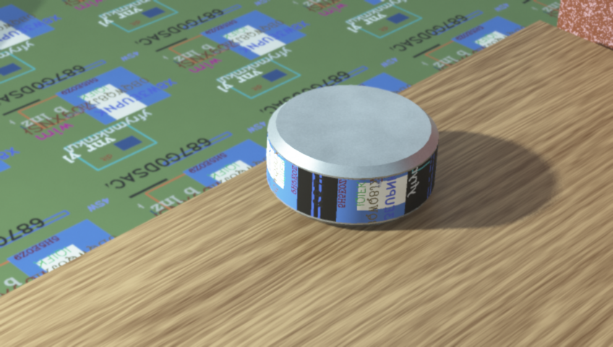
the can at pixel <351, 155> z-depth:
64 centimetres
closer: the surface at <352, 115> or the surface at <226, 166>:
The surface at <352, 115>
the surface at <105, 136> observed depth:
206 centimetres
